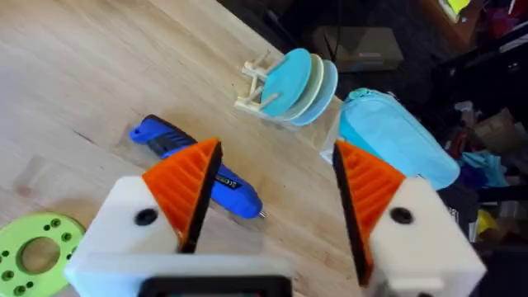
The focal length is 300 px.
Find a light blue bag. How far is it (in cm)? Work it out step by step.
Pixel: (396, 140)
Endpoints: (341, 104), (459, 168)
Apparent size = sqrt((459 - 341)^2 + (168 - 104)^2) = 134 px
Actual size ≈ 21.9 cm
Distance = focal length * actual size / apparent size = 300 * 21.9 / 134 = 49.0 cm
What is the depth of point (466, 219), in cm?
60.0
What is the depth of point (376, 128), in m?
0.484
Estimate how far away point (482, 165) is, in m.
1.792
